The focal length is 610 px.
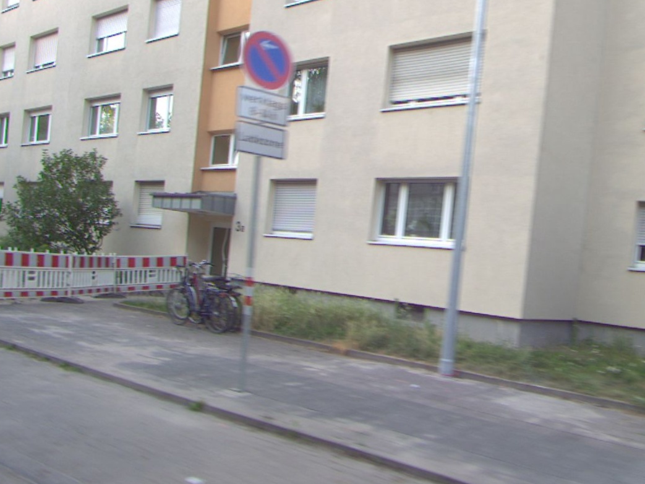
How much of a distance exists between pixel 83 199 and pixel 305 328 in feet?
33.3

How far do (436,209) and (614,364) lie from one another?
5.15m

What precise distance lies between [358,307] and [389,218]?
2.90 metres

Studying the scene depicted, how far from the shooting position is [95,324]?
11486mm

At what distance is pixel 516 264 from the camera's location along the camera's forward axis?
35.4ft

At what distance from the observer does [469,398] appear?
283 inches

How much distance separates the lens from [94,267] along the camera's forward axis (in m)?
15.9

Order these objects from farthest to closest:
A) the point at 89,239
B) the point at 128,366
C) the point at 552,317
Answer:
the point at 89,239 → the point at 552,317 → the point at 128,366

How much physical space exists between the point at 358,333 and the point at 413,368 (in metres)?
1.59

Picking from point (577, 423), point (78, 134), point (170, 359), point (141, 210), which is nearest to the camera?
point (577, 423)

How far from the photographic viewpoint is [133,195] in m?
20.7

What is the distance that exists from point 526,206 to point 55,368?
776cm

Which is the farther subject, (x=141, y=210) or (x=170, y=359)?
(x=141, y=210)

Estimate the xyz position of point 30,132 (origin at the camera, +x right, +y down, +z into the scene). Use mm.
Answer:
(-11348, -4079, 27175)

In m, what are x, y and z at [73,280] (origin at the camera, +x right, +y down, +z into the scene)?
(-5.55, 0.88, 15.02)

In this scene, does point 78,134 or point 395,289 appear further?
point 78,134

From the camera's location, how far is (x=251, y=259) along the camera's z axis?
16.3 meters

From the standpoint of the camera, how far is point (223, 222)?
18380 mm

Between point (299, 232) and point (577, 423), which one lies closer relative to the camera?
point (577, 423)

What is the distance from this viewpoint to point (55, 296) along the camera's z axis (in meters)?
14.3

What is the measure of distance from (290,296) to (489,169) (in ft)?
15.6

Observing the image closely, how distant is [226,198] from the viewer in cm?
1669

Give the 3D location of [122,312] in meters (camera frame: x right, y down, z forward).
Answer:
(-4.13, 1.47, 13.69)
